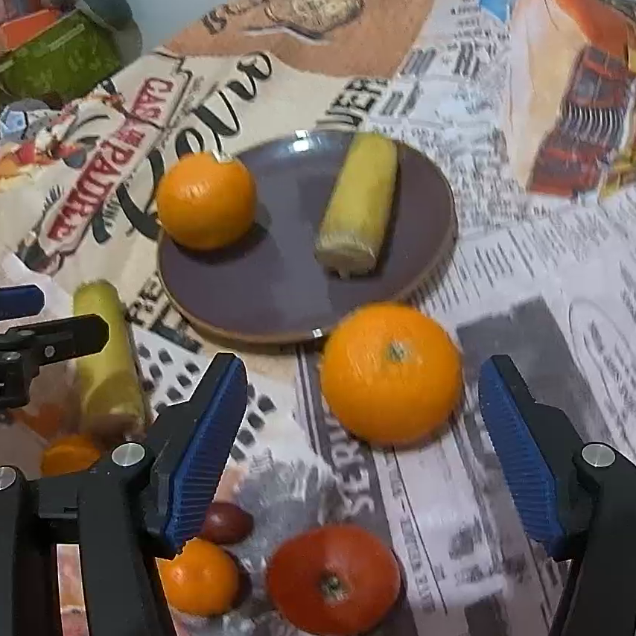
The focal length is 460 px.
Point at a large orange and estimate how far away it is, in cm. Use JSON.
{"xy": [392, 374], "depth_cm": 18.3}
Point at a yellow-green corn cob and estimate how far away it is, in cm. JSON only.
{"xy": [359, 206], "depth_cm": 26.6}
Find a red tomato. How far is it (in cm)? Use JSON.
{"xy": [333, 579], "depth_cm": 12.8}
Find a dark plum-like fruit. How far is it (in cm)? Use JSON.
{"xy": [229, 523], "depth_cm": 16.5}
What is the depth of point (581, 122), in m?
0.352
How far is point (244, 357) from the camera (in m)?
0.240
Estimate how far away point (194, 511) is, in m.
0.070
